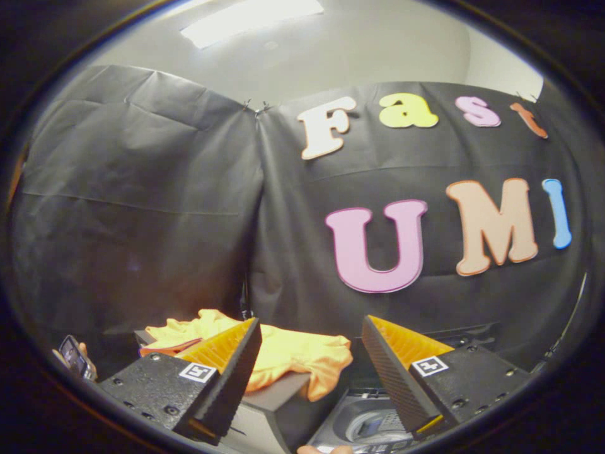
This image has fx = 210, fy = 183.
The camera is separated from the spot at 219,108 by 68.9 cm.
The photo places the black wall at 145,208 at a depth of 44.3 cm.
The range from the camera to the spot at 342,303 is 58.7 cm.
